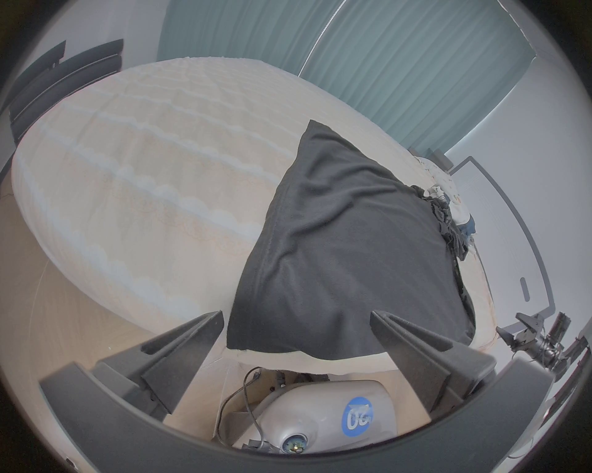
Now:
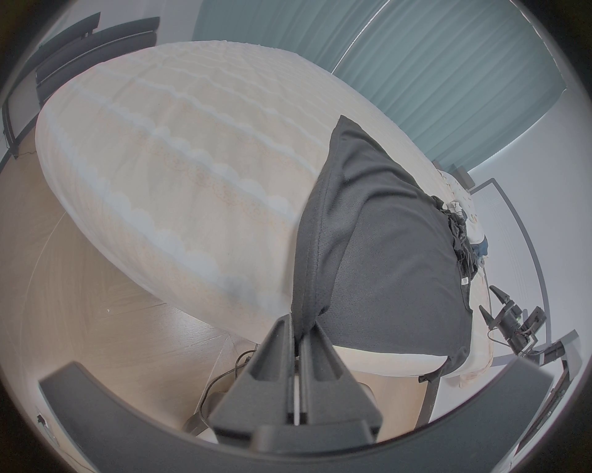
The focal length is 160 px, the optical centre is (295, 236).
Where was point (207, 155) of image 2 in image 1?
[173, 190]
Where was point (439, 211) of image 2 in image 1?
[421, 199]
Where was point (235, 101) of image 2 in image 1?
[198, 124]
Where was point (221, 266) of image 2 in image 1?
[203, 307]
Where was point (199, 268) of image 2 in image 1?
[183, 311]
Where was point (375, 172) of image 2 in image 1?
[349, 174]
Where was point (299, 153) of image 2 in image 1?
[268, 170]
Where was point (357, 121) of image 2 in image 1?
[326, 122]
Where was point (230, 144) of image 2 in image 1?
[196, 173]
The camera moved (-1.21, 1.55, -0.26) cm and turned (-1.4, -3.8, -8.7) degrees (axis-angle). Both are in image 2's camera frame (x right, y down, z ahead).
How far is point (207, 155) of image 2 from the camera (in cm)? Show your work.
Match in image 1: (173, 190)
Lens distortion: too large to triangulate
Depth by eye ~ 12.6 cm
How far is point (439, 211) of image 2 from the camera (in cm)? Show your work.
Match in image 1: (421, 199)
Lens distortion: too large to triangulate
Depth by eye ~ 40.0 cm
